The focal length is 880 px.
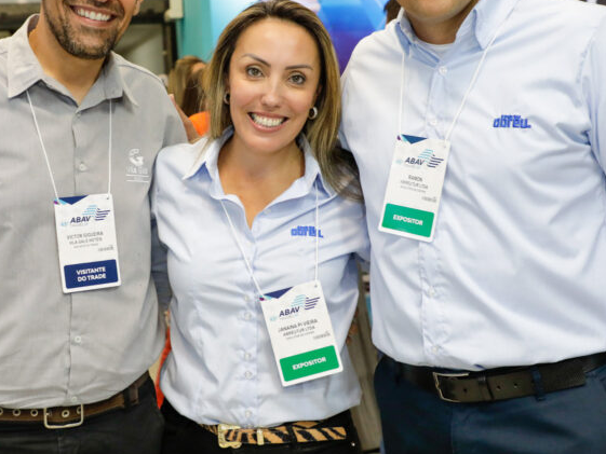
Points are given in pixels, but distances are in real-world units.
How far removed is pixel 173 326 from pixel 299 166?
1.51 feet

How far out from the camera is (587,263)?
167cm

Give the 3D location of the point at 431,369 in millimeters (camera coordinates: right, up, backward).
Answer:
(247, -275, -1735)

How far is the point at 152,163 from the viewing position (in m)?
2.02

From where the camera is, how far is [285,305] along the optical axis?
1.85 metres

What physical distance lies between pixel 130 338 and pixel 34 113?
0.52 m

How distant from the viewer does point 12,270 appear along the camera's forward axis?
5.85ft

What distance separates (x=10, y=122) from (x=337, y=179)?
0.71 meters

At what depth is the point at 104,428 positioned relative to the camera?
1.84 metres

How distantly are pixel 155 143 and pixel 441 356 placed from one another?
0.82 metres

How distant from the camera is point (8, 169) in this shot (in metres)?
1.79

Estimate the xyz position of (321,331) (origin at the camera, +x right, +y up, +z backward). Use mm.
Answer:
(37, -217, -1854)

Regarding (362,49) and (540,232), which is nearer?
(540,232)

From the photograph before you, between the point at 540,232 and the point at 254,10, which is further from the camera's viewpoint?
the point at 254,10

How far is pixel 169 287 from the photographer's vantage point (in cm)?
213

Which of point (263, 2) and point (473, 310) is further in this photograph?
point (263, 2)

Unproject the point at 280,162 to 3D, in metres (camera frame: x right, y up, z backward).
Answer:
(-0.05, 0.15, -2.01)

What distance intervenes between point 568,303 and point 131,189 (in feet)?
3.05

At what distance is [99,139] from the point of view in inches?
74.9

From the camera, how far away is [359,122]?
1929 millimetres

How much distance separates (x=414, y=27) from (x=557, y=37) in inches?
12.0
